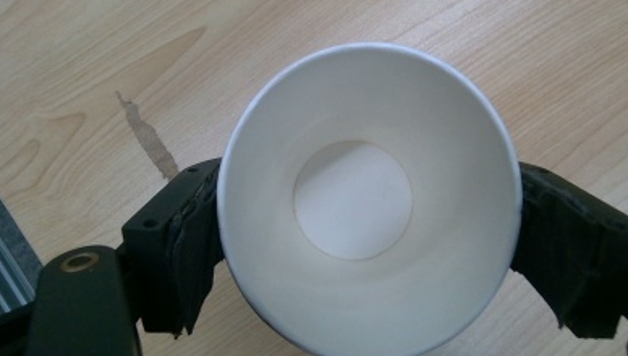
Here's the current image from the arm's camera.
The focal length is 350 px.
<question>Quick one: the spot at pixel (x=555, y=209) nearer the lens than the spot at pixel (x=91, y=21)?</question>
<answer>yes</answer>
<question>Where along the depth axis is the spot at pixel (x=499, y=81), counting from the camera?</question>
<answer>0.163 meters</answer>
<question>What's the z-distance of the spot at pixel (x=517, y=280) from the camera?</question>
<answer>0.157 meters</answer>
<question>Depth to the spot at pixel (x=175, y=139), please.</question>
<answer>0.169 meters</answer>
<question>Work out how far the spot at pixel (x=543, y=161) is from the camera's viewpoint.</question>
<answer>0.160 meters</answer>
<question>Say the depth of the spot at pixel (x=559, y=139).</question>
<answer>0.160 meters</answer>
